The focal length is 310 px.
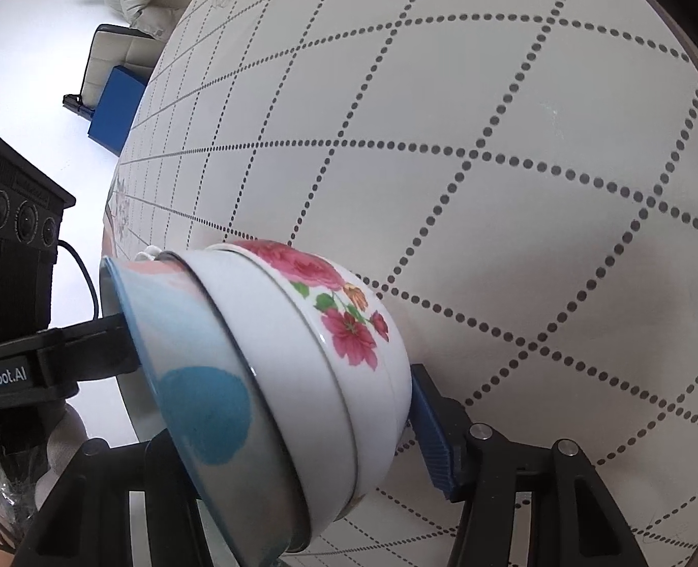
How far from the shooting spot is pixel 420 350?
4.83 inches

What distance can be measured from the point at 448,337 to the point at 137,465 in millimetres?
112

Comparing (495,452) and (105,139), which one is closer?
(495,452)

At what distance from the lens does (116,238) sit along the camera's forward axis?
0.543 m

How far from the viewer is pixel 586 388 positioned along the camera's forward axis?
0.262 ft

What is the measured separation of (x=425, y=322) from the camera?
4.69 inches

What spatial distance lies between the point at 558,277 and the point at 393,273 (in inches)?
2.53

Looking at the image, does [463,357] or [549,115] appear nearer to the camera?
[549,115]

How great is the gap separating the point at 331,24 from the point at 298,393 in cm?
16.3

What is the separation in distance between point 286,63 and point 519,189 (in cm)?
13.8

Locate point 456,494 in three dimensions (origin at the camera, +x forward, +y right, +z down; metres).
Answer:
(0.064, 0.029, 0.054)

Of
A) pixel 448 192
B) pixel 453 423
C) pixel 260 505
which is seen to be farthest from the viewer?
pixel 448 192

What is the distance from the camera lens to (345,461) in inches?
3.00

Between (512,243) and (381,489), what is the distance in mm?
147

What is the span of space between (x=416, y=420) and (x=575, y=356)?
6.0 cm

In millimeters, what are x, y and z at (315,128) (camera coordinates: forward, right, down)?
(137, -15, -74)

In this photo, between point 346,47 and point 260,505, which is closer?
point 260,505

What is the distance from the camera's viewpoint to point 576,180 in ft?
0.244

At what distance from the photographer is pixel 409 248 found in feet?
0.390

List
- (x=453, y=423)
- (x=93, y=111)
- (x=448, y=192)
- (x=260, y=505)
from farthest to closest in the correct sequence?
(x=93, y=111), (x=448, y=192), (x=453, y=423), (x=260, y=505)

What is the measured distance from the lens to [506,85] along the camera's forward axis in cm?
8.0

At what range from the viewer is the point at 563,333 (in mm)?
85

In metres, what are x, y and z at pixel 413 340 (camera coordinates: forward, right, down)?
(0.124, 0.026, 0.023)
